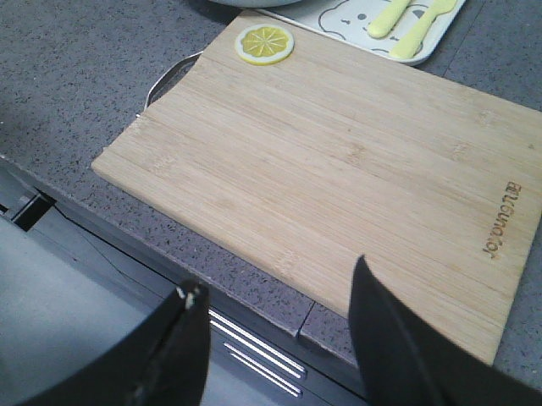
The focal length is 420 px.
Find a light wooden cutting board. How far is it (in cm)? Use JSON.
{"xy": [339, 169], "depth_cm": 33.8}
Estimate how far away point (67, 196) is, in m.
0.355
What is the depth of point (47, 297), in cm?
119.6
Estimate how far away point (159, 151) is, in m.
0.356
